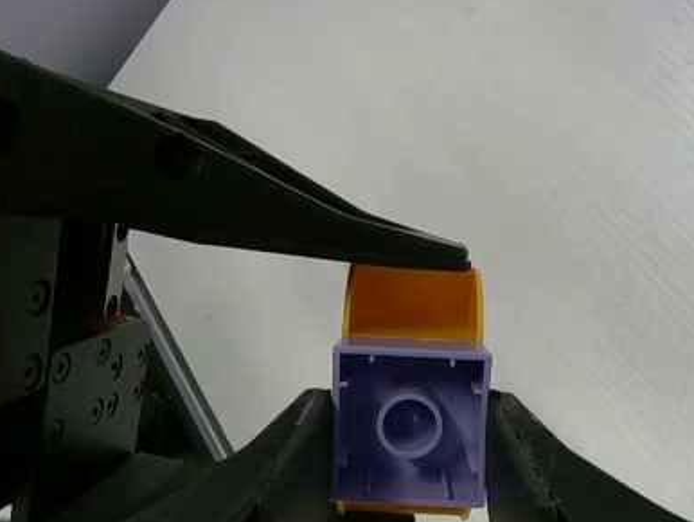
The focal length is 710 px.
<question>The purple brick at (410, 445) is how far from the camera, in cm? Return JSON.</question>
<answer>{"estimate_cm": 14.2}</answer>
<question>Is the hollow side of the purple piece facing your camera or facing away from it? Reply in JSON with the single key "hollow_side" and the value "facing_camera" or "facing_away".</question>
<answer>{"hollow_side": "facing_camera"}</answer>
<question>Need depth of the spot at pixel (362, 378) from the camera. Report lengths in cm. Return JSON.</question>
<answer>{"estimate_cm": 14.5}</answer>
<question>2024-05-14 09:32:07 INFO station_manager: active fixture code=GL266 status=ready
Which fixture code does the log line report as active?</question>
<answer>GL266</answer>
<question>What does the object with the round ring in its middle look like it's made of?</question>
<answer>It looks like it's made of moulded plastic.</answer>
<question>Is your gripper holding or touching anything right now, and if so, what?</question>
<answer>Yes, it has toy building bricks, one purple and one orange-yellow, between its fingers.</answer>
